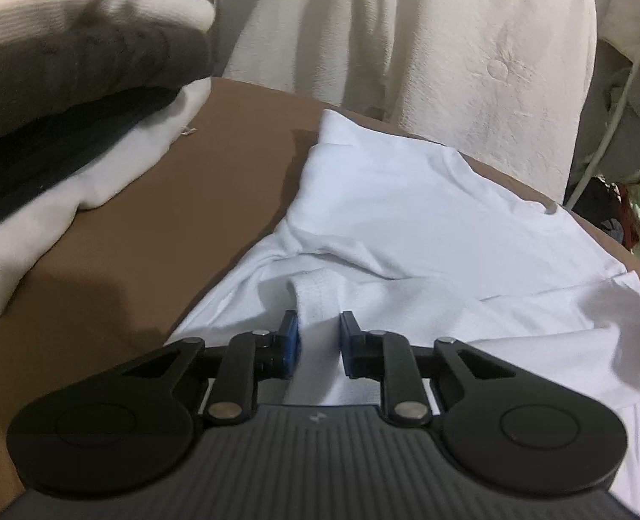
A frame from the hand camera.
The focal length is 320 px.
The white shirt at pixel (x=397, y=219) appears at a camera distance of 25 cm.
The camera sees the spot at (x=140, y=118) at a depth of 21 cm.
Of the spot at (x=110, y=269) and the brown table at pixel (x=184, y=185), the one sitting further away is the brown table at pixel (x=184, y=185).
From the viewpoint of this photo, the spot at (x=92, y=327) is 14 cm away.
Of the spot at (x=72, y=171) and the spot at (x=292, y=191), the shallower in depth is the spot at (x=72, y=171).
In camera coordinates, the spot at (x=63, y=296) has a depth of 15 cm.
